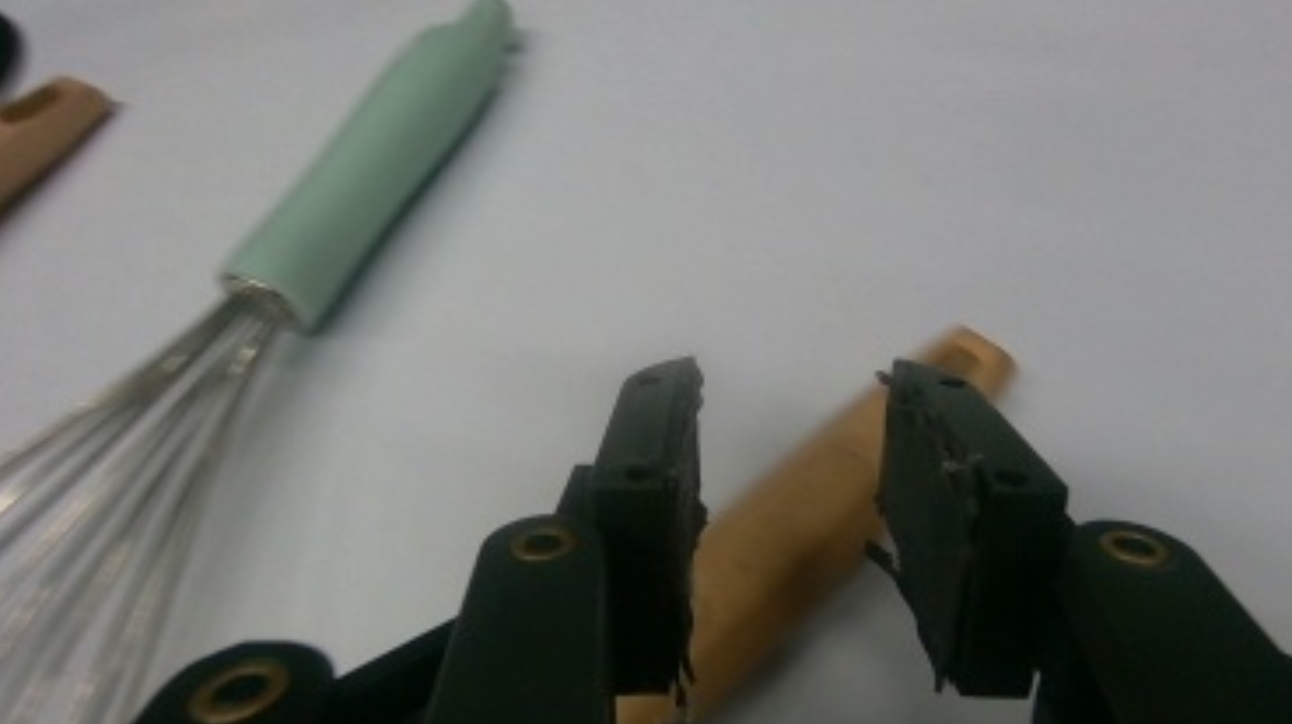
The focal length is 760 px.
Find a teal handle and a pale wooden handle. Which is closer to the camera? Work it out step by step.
Teal handle: pixel (313, 243), depth ≈ 17.9 cm
Pale wooden handle: pixel (782, 543), depth ≈ 12.7 cm
Depths: 12.7 < 17.9
Closer: pale wooden handle
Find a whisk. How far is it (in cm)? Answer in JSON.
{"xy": [92, 494], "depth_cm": 16.8}
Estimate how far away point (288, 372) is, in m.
0.181
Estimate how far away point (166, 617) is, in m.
0.151
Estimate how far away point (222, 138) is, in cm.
23.4
